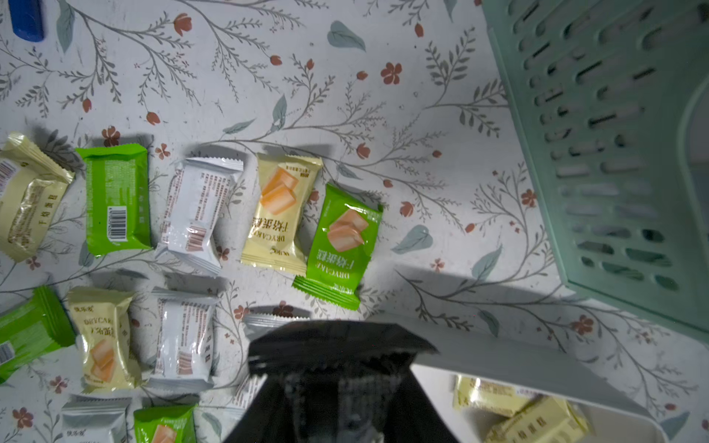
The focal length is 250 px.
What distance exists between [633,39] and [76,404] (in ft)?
1.455

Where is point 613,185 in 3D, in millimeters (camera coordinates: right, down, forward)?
(151, -16, 138)

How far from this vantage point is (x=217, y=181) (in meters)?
0.191

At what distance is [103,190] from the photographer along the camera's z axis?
0.196 metres

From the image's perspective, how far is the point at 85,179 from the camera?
21.2 cm

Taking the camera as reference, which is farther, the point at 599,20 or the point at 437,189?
the point at 437,189

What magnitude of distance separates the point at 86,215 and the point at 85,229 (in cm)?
1.2

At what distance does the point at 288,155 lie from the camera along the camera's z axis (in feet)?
0.666

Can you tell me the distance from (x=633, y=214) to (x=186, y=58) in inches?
12.44

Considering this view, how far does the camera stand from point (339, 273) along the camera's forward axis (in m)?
0.190

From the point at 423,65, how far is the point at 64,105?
11.79 inches

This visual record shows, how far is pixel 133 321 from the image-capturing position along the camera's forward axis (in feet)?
0.710

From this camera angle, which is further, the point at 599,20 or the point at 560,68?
the point at 560,68

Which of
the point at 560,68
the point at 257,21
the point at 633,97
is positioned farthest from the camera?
the point at 257,21

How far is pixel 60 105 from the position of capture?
0.686 ft

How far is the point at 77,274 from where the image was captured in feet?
0.708

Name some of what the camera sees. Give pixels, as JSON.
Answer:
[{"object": "black cookie packet", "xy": [337, 342]}]

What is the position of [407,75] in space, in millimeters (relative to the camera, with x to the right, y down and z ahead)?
(50, -104, 196)
